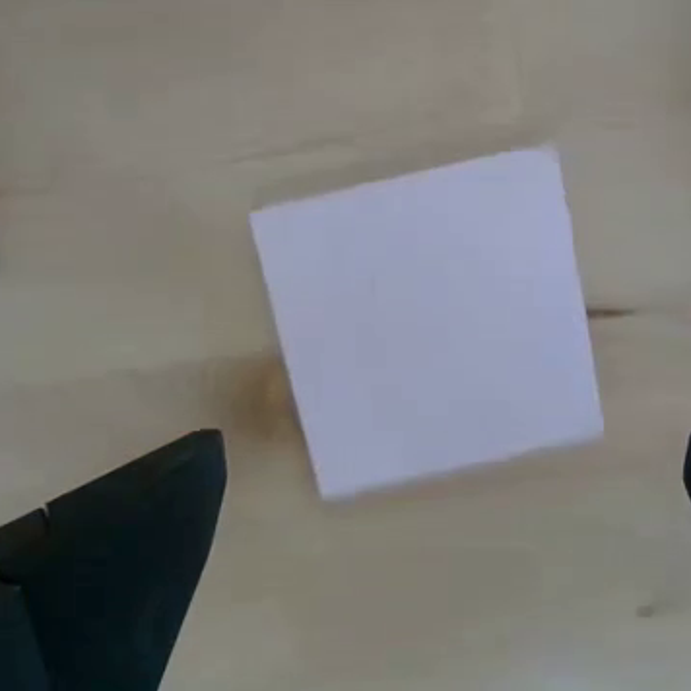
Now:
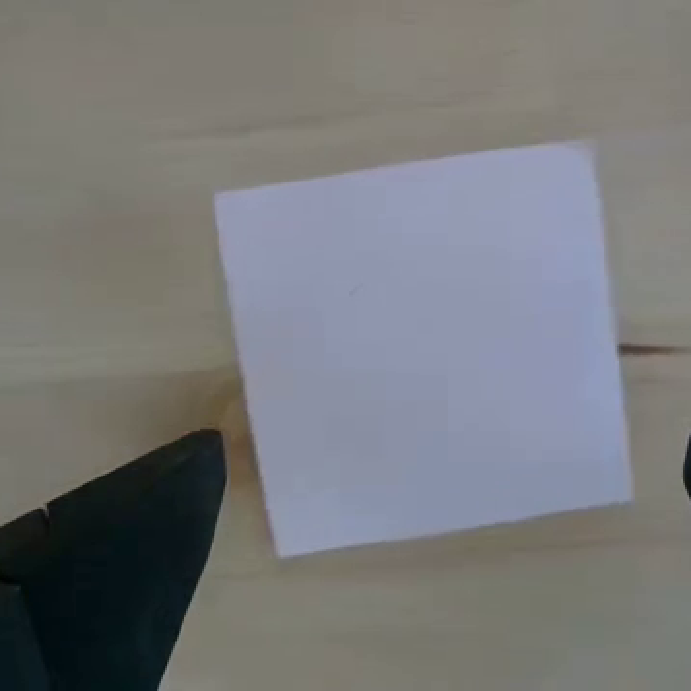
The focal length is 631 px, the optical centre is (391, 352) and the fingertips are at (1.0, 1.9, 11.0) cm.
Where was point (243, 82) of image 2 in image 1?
[262, 115]
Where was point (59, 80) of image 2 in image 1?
[112, 123]
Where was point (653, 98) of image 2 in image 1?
[603, 101]
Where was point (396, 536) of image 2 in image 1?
[416, 474]
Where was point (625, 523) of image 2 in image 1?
[599, 453]
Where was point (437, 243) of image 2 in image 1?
[434, 240]
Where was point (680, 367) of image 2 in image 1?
[636, 325]
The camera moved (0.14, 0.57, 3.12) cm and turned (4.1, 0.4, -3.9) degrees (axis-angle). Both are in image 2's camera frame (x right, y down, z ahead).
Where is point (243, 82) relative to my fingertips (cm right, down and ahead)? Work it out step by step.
Same point in image 1: (262, 115)
Lens distortion: small
Without the rotation = (262, 115) rotated by (-4.1, -0.4, 3.9) degrees = (275, 157)
Disparity in y = 157 - 82 = 75 px
Pixels from centre = 157 - 352 = -195 px
Depth = (focal length × move down - pixels from centre × move ahead) / disparity = (631 × 0.57 - (-195) × 3.12) / 75 = (359.67 - (-608.4)) / 75 = 968.07 / 75 = 12.9 cm
Right of the camera = (x - centre x) × depth / focal length = (243 - 391) × 12.9 / 631 = -3.0 cm
Down from the camera = (y - centre y) × depth / focal length = (82 - 352) × 12.9 / 631 = -5.5 cm
Offset = (right, down, depth) - fingertips = (-3.0, -5.5, 12.9) - (1.0, 1.9, 11.0) = (-4.0, -7.4, 1.9) cm
Between the fingers? no
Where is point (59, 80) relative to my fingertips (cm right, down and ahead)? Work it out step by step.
Same point in image 1: (112, 123)
Lens distortion: small
Without the rotation = (112, 123) rotated by (-4.1, -0.4, 3.9) degrees = (128, 154)
Disparity in y = 154 - 80 = 74 px
Pixels from centre = 154 - 352 = -198 px
Depth = (focal length × move down - pixels from centre × move ahead) / disparity = (631 × 0.57 - (-198) × 3.12) / 74 = (359.67 - (-617.76)) / 74 = 977.43 / 74 = 13.2 cm
Right of the camera ≈ -7.1 cm
Down from the camera ≈ -5.8 cm
Offset = (right, down, depth) - fingertips = (-7.1, -5.8, 13.2) - (1.0, 1.9, 11.0) = (-8.1, -7.7, 2.2) cm
Between the fingers? no
